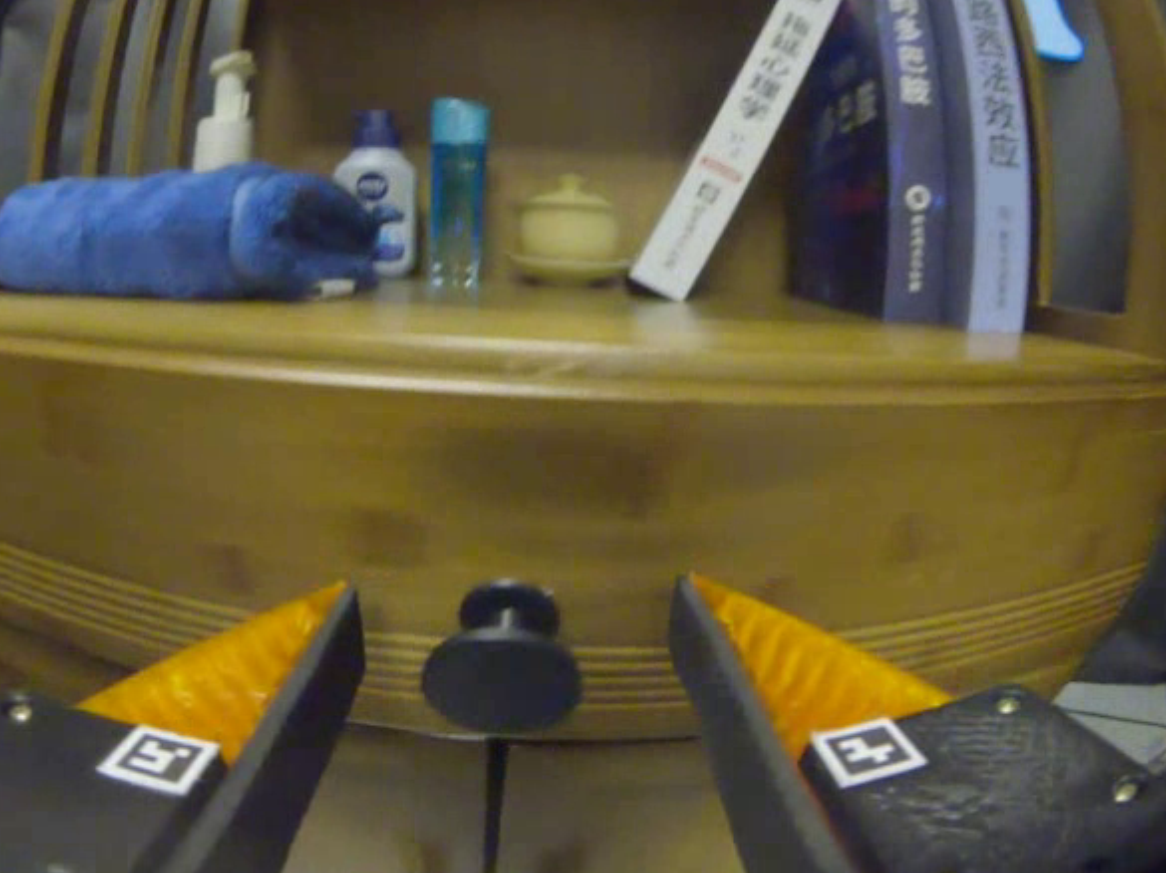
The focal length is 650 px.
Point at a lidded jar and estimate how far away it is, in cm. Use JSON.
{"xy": [567, 230], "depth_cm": 43.2}
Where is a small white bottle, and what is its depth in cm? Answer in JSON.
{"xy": [379, 182], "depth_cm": 45.5}
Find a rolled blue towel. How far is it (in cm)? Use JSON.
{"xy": [180, 234], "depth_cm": 23.0}
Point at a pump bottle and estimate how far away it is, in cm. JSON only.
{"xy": [226, 114], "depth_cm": 40.9}
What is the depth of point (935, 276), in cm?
29.0
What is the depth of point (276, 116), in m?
0.51
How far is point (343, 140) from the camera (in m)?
0.52
